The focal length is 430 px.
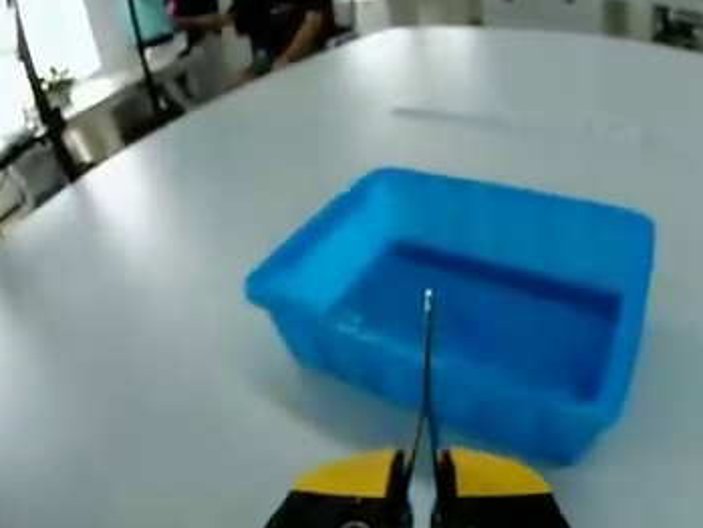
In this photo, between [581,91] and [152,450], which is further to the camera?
[581,91]

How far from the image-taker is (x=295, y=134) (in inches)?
19.73

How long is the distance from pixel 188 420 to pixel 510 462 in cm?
17.8

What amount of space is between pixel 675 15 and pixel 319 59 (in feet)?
13.679

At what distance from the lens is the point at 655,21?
280.4 centimetres

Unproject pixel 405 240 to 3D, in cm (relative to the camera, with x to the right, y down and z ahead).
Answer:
(3.5, -1.5, 27.4)

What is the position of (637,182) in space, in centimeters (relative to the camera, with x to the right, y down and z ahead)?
(22.8, -6.4, 28.2)

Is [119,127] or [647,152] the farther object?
[119,127]

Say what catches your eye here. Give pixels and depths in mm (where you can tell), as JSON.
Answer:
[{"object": "thin tweezers", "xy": [428, 333]}, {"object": "blue container", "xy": [375, 339], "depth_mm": 164}]

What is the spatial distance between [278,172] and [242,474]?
30.9cm

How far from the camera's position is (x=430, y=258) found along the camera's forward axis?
0.263 metres

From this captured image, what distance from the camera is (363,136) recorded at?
453 millimetres

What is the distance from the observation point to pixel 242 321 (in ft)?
0.862

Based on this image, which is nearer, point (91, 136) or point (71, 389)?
point (71, 389)

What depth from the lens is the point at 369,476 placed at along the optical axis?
0.086 meters

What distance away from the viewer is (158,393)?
228mm

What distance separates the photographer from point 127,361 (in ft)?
0.834

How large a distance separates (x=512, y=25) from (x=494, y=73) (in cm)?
209.5
